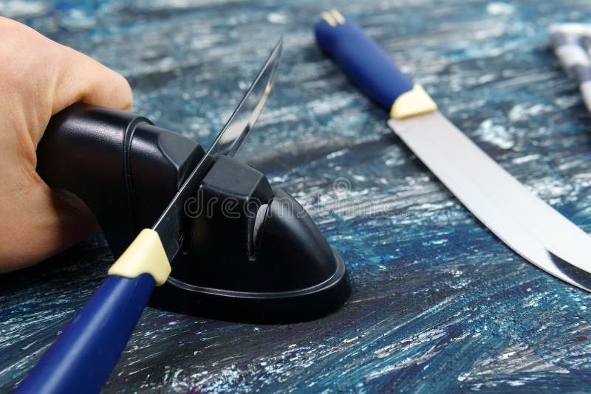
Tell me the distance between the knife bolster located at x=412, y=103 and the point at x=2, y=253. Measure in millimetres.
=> 229 mm.
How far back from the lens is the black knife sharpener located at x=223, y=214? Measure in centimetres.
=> 32.7 cm.
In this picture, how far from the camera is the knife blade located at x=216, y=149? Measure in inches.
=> 14.0 in.
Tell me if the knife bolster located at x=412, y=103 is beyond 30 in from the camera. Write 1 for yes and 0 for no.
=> 0
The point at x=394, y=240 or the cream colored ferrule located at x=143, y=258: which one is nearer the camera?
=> The cream colored ferrule located at x=143, y=258.
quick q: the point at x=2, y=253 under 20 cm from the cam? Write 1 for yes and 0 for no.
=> 0
